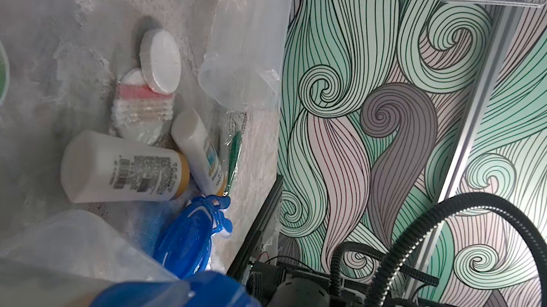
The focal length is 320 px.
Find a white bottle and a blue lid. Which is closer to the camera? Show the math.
White bottle: pixel (113, 168), depth ~ 19.4 cm
Blue lid: pixel (182, 247), depth ~ 30.3 cm
Comparison: 19.4 < 30.3
Closer to the camera: white bottle
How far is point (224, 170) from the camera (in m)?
0.406
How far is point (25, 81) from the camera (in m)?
0.157
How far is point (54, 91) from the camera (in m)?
0.172
